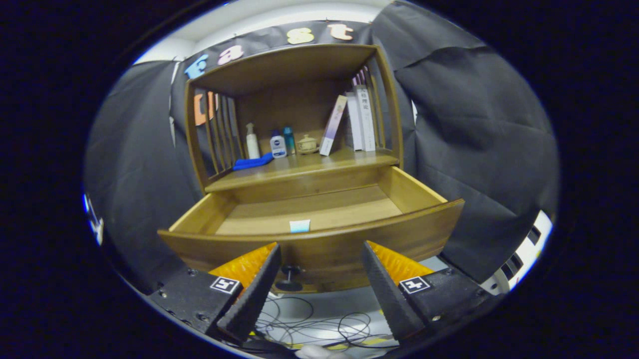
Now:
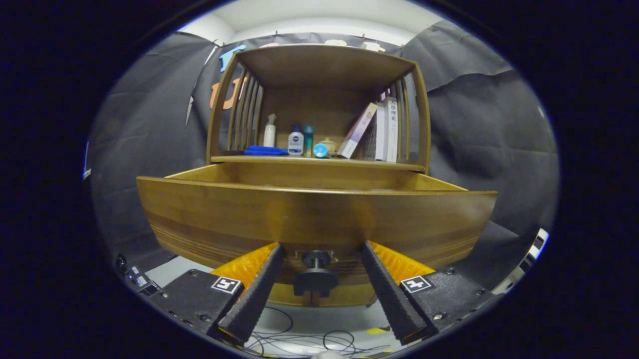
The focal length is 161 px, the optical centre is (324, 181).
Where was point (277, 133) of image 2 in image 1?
[259, 140]
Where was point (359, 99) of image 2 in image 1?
[331, 88]
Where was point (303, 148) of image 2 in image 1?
[286, 149]
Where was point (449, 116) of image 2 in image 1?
[430, 88]
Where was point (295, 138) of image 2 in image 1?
[277, 142]
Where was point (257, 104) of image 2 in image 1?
[232, 117]
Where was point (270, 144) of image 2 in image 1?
[255, 154]
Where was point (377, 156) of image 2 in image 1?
[356, 147]
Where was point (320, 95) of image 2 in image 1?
[290, 93]
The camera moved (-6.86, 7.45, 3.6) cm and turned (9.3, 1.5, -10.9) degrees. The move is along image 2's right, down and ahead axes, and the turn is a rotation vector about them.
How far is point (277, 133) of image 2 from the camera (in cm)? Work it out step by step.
Match in image 1: (259, 140)
Lens distortion: too large to triangulate
Estimated depth: about 64.4 cm
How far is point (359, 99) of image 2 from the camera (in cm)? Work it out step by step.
Match in image 1: (331, 88)
Lens distortion: too large to triangulate
Estimated depth: about 64.2 cm
